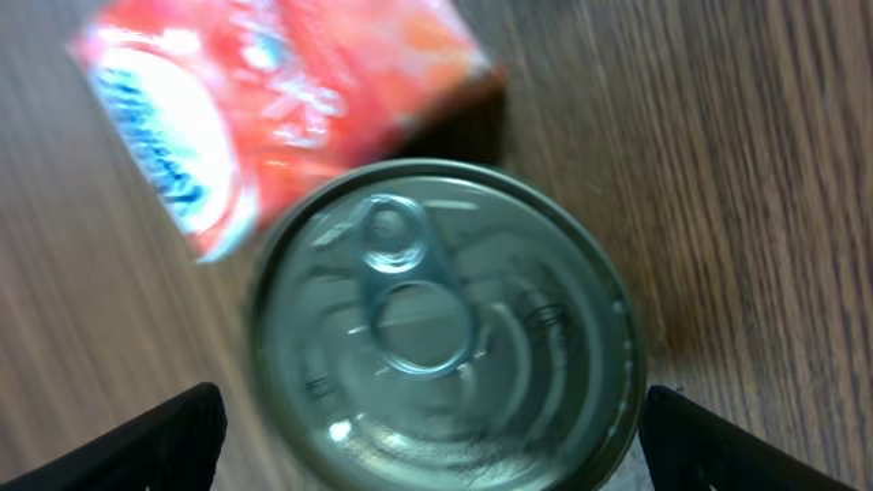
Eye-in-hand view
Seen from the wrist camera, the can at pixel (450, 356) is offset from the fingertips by 0.4 cm right.
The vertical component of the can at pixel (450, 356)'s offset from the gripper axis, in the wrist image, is 1.7 cm up.
